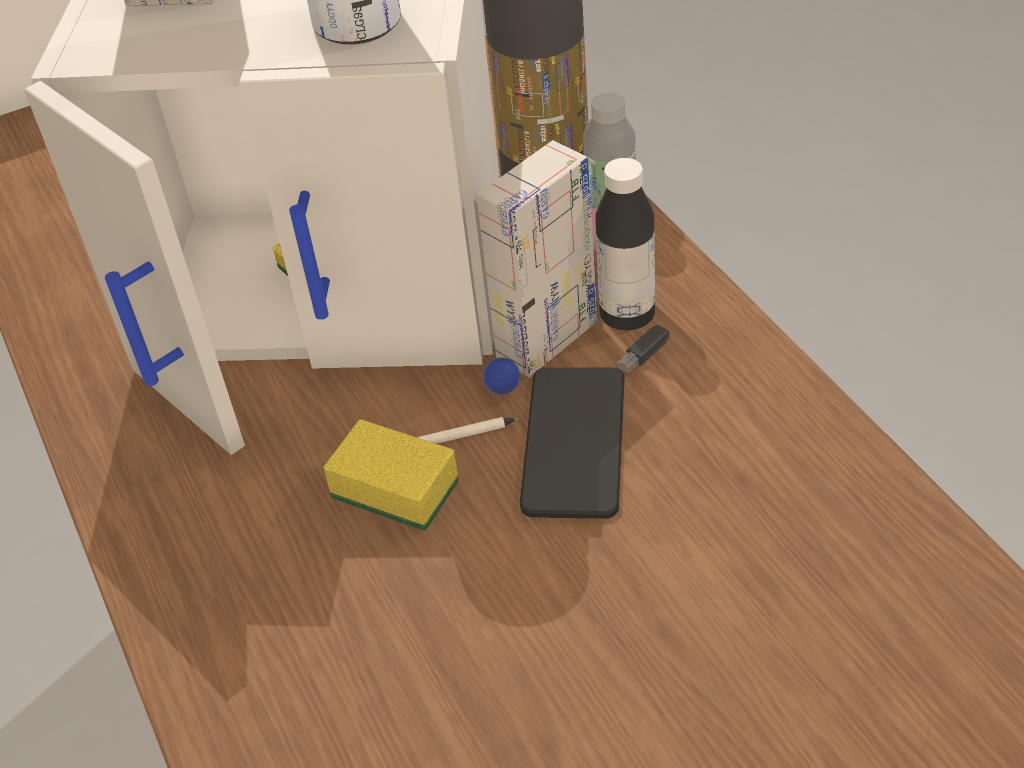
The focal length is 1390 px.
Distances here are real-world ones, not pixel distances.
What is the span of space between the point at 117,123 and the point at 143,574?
37.2 cm

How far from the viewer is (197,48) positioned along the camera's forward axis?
102.4cm

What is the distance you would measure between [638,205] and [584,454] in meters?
0.205

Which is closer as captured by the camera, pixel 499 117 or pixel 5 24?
pixel 499 117

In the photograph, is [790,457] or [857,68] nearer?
[790,457]

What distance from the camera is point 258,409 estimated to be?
1.169 meters

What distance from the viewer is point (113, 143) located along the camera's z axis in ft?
3.107

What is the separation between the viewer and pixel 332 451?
1129 mm

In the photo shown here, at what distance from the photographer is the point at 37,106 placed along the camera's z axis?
1005 millimetres

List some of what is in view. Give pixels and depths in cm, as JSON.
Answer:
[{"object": "phone", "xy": [573, 443], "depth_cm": 110.3}, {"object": "plug", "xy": [643, 348], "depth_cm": 116.5}]

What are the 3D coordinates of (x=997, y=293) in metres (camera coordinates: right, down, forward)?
(0.859, -0.160, 2.467)

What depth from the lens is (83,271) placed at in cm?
131.5

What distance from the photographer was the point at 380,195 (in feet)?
3.465

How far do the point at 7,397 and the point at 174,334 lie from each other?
5.110ft

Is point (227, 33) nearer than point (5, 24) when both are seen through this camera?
Yes

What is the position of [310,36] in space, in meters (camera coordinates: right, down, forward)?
(-0.148, -0.255, 1.023)

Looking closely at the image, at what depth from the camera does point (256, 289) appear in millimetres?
1256

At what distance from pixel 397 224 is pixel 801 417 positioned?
35.5 cm
